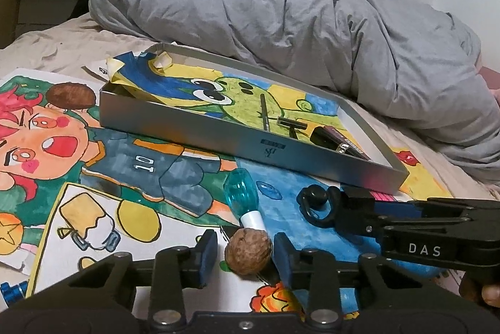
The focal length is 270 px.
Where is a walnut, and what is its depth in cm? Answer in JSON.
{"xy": [249, 251], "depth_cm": 14.9}
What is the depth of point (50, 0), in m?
0.631
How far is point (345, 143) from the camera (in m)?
0.343
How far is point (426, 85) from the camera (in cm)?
49.8
